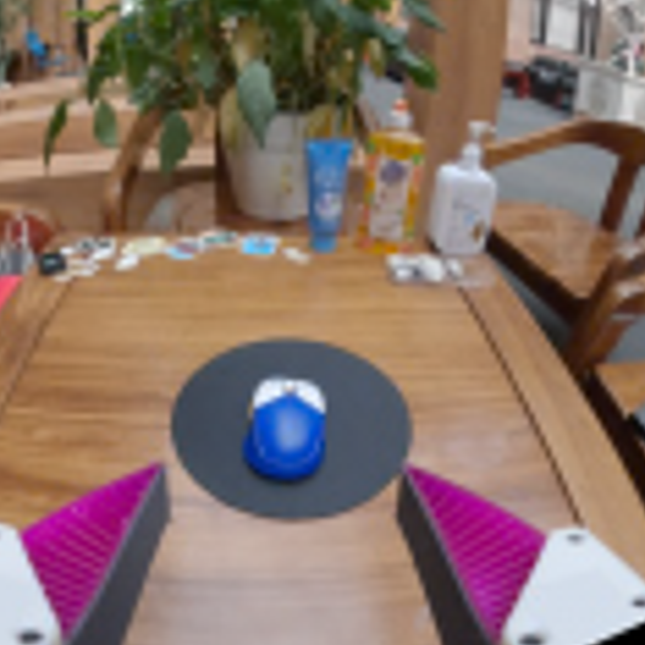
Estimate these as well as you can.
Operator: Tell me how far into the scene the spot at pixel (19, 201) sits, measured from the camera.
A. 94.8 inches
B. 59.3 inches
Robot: B.
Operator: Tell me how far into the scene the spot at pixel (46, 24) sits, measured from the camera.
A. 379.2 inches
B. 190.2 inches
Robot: B.
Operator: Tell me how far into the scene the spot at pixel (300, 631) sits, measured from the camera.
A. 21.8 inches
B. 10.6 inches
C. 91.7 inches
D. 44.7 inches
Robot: B.
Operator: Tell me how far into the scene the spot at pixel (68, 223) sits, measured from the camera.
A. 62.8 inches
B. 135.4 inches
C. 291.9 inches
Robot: A.
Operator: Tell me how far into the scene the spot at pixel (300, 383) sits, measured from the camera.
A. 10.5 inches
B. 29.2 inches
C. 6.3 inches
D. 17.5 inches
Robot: D.
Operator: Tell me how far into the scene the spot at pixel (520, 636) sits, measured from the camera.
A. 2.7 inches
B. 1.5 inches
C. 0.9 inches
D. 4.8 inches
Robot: A.
